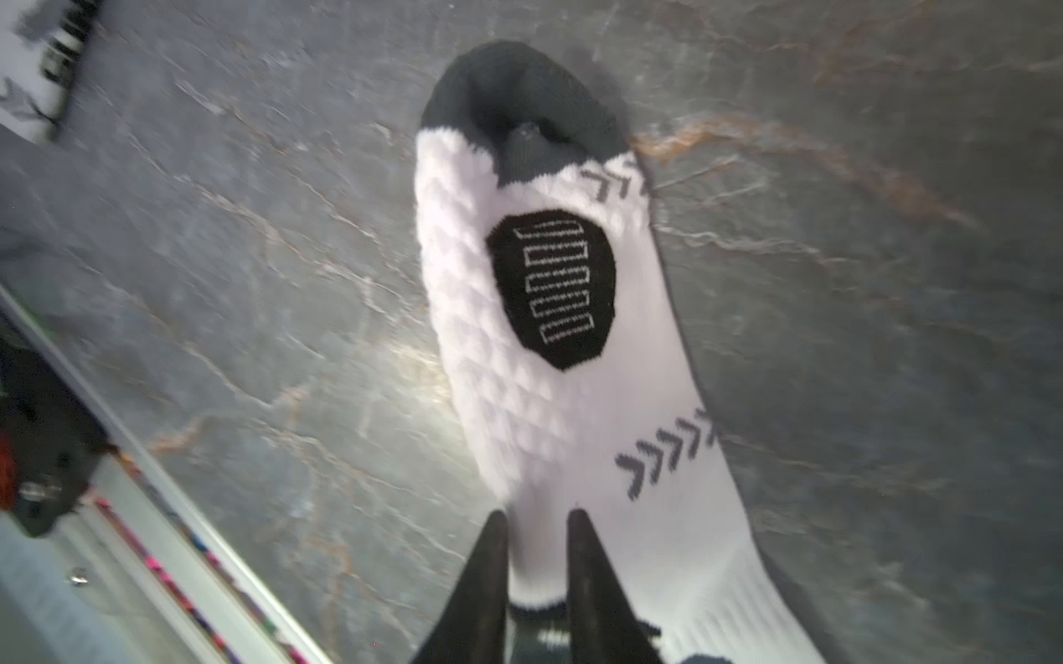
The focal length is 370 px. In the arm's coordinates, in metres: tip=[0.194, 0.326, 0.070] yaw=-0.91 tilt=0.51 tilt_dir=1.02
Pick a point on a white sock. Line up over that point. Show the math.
White sock: pixel (566, 227)
Where the gripper would land: (536, 535)
Offset right in the image: about 0.005 m
Offset up in the image: about 0.081 m
Image right, in the arm's axes = (cos(yaw), sin(yaw)) = (cos(-0.91), sin(-0.91)) = (0.614, -0.790)
Image up, in the arm's axes = (-sin(yaw), cos(yaw)) = (0.790, 0.614)
Move = offset right * image right + offset up * image up = 0.005 * (0.614, -0.790) + 0.081 * (0.790, 0.614) = (0.067, 0.046) m
Goal = tip + move = (0.194, 0.326) + (0.067, 0.046) = (0.261, 0.372) m
Length of the move = sqrt(0.067^2 + 0.046^2) = 0.081 m
Lined up before moving (within 0.02 m)? 0.081 >= 0.02, so no
